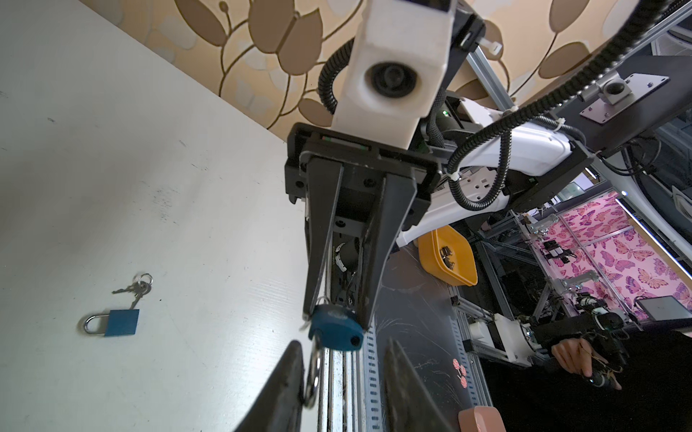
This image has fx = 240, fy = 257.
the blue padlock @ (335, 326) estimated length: 2.4cm
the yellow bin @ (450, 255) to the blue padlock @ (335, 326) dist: 86.6cm
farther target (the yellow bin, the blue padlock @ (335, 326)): the yellow bin
